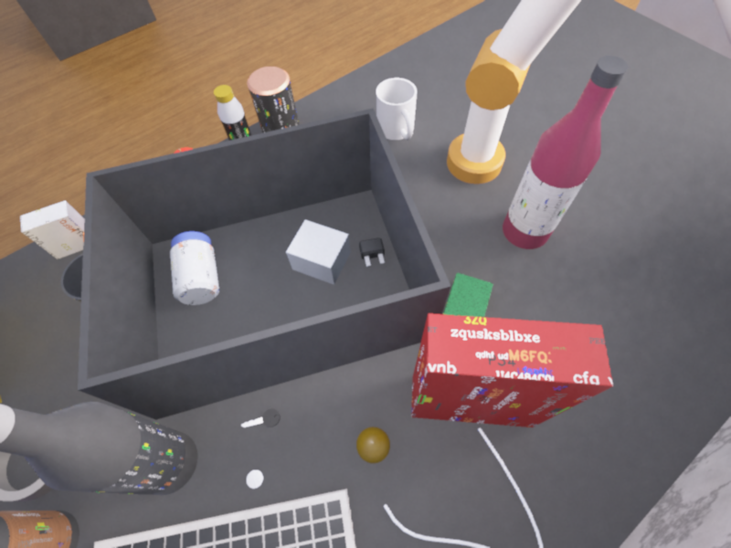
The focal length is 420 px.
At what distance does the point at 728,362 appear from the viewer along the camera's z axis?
59.0 cm

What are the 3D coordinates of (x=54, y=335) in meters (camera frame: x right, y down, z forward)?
(-0.469, 0.093, 0.641)

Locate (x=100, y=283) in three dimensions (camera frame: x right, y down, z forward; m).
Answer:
(-0.318, 0.011, 0.509)

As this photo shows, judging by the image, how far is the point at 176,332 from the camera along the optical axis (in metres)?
0.63

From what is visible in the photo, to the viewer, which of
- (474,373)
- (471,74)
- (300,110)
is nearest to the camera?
(474,373)

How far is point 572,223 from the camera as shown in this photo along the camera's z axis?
2.323 ft

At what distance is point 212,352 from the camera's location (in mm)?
442

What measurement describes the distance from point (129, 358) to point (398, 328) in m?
0.34

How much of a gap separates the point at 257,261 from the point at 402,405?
0.32 meters

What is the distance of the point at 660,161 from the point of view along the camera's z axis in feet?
2.51

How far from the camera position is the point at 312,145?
626 millimetres

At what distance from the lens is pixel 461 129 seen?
820mm

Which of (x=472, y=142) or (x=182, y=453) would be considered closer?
(x=182, y=453)

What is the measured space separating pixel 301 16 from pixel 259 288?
2.08m

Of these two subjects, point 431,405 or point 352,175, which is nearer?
point 431,405

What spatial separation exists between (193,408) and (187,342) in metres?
0.10

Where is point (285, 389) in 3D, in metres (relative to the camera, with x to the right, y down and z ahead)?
(-0.111, 0.161, 0.591)

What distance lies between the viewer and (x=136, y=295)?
1.965 feet

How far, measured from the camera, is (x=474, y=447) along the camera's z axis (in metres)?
0.55

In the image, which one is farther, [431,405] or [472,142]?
[472,142]

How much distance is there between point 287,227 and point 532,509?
533mm

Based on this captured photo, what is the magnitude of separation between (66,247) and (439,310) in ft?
2.01

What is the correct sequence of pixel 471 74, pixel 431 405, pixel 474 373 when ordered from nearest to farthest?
pixel 474 373 < pixel 431 405 < pixel 471 74
